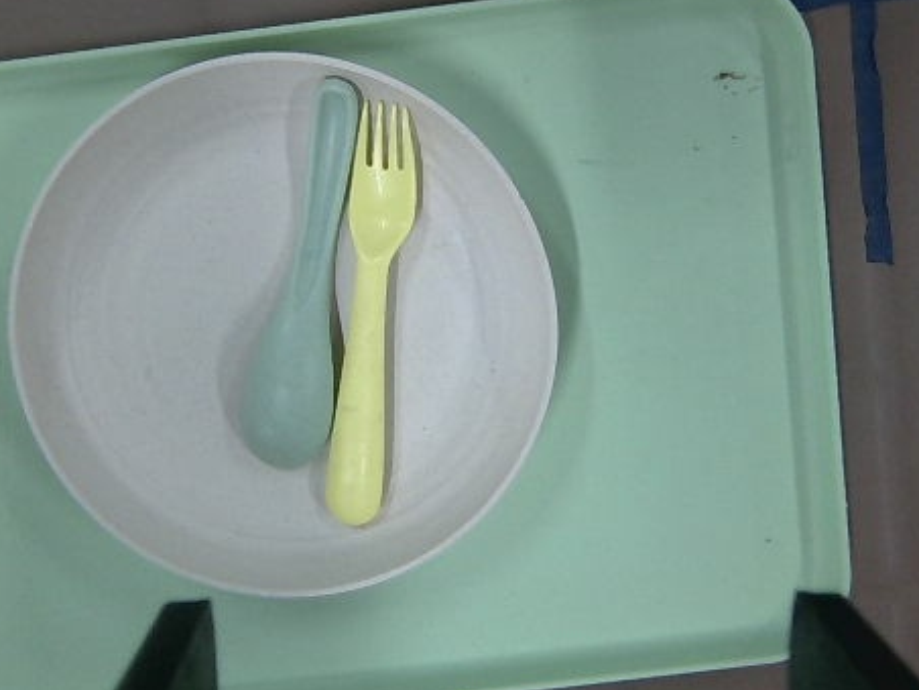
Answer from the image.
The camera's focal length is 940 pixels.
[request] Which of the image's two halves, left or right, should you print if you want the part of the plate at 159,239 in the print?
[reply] left
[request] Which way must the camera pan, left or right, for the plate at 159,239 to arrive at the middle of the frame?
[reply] left
